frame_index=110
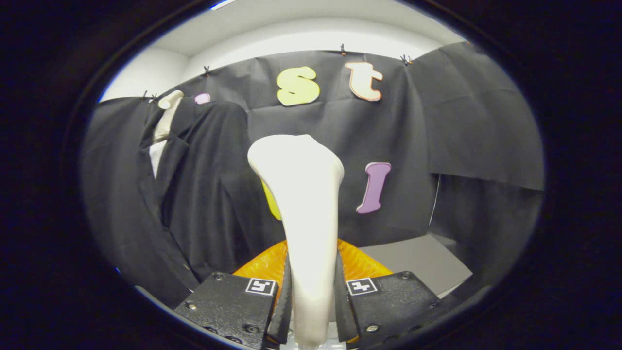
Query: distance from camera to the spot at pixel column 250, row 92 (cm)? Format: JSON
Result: {"value_cm": 61.3}
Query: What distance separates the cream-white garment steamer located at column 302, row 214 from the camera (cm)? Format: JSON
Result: {"value_cm": 11.7}
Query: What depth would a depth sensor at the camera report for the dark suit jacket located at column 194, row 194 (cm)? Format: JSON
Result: {"value_cm": 22.0}
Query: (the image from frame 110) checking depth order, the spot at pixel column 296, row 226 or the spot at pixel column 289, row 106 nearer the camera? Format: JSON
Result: {"value": "spot at pixel column 296, row 226"}
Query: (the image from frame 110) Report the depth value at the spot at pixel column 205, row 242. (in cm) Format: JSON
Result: {"value_cm": 22.1}
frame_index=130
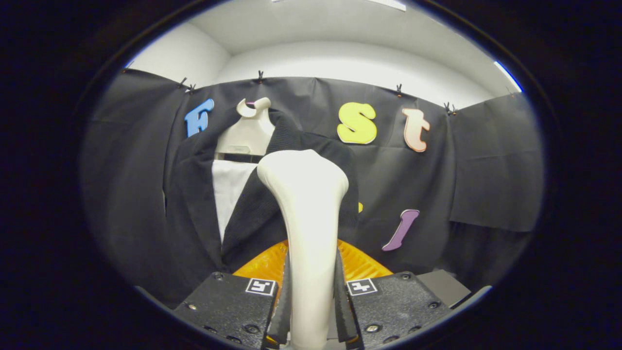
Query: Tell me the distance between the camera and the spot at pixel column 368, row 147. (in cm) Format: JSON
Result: {"value_cm": 67.8}
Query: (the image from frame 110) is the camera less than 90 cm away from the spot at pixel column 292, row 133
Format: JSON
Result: {"value": true}
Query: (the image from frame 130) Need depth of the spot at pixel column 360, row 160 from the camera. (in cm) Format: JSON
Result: {"value_cm": 68.3}
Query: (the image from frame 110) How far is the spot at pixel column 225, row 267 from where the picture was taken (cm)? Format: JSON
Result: {"value_cm": 23.6}
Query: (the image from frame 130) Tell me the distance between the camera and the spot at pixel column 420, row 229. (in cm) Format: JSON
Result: {"value_cm": 67.4}
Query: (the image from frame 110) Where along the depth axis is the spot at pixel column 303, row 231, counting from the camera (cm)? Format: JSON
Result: {"value_cm": 11.1}
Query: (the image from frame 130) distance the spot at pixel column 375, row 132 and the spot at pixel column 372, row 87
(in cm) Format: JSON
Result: {"value_cm": 30.7}
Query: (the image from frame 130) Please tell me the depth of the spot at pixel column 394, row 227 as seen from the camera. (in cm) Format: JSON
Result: {"value_cm": 68.4}
